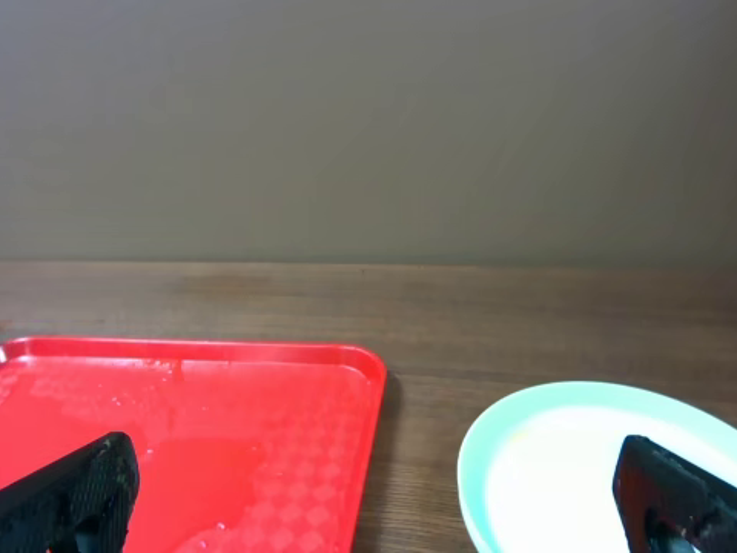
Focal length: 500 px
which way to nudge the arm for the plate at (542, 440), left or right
Looks like right.
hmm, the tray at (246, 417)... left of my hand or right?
Pretty sure it's left.
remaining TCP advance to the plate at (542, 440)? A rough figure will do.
0.19 m ahead.
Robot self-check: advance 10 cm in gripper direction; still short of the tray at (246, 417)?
yes
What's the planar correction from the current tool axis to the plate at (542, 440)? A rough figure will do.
Shift 0.11 m to the right and 0.17 m down.
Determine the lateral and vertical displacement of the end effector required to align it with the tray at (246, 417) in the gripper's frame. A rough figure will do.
In gripper coordinates, pointing the fingers straight at the tray at (246, 417) calls for a shift of 0.10 m to the left and 0.19 m down.
